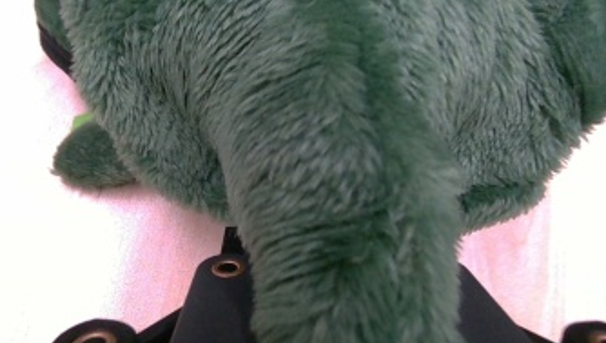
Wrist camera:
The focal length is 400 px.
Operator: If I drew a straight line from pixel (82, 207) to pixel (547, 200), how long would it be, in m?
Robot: around 0.158 meters
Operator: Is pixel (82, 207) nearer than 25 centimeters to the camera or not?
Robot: yes
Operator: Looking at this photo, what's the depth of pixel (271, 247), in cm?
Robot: around 5.7 centimeters
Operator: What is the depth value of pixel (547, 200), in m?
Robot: around 0.152 meters
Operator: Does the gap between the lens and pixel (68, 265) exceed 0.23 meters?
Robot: no
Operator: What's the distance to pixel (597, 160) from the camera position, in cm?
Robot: around 16.2 centimeters
